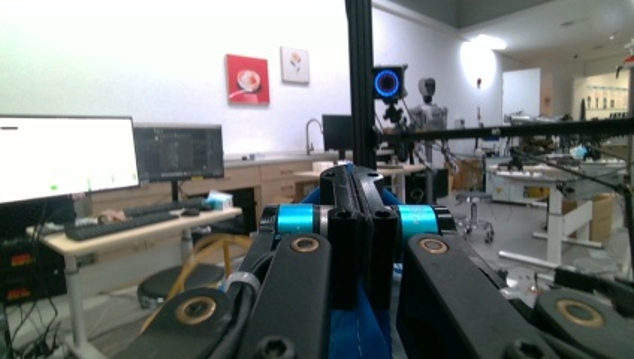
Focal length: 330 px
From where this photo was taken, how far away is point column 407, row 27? 4.997 m.
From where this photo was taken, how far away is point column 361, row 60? 1.404 m.
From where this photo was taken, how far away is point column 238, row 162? 2.808 m.
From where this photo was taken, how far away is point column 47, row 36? 2.382 m.
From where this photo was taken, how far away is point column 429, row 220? 0.089 m.
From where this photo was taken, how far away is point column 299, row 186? 2.692 m.
